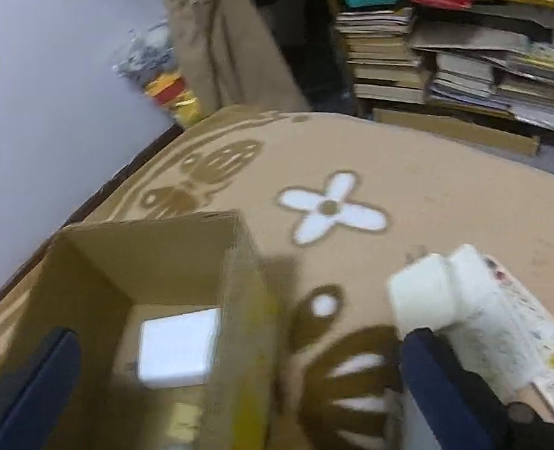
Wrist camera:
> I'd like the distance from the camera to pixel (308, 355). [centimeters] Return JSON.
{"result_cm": 26}
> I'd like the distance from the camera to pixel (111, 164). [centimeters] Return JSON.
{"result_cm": 122}
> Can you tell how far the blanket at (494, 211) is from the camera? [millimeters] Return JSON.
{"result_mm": 304}
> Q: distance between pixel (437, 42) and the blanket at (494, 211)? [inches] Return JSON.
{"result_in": 29}
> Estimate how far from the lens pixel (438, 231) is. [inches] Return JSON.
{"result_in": 12}
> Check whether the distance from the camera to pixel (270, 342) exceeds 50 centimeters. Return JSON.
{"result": false}
